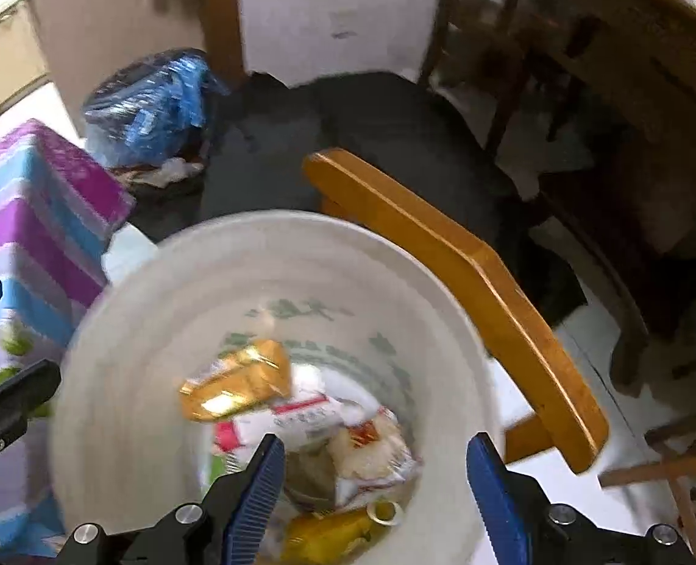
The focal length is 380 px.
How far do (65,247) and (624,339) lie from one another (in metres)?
1.141

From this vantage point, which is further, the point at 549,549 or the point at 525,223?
the point at 525,223

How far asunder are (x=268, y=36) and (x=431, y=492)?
3.825ft

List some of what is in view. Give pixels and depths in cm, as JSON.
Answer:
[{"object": "yellow packet", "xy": [329, 531], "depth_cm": 26.4}, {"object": "orange packet", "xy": [236, 379], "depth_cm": 32.0}, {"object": "rice-cracker snack bag", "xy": [370, 458], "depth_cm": 27.9}, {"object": "white plastic bucket", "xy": [133, 307], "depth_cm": 21.6}]

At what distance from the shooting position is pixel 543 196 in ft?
2.764

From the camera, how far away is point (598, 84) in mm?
428

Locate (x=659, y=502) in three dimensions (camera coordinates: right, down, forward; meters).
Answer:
(0.796, 0.525, 0.583)

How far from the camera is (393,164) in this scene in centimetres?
84.0

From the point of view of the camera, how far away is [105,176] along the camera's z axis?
0.549 meters

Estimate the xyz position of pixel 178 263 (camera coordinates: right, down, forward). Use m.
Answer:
(-0.109, -0.016, 0.227)

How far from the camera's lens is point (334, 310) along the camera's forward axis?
0.998ft

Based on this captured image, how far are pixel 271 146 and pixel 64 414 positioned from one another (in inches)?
29.45

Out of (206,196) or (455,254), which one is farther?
(206,196)

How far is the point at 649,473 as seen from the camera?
495 millimetres

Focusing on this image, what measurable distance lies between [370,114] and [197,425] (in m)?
0.889

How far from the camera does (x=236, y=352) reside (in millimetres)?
329

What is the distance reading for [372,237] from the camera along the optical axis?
0.217 meters

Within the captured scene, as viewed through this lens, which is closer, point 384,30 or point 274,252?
point 274,252
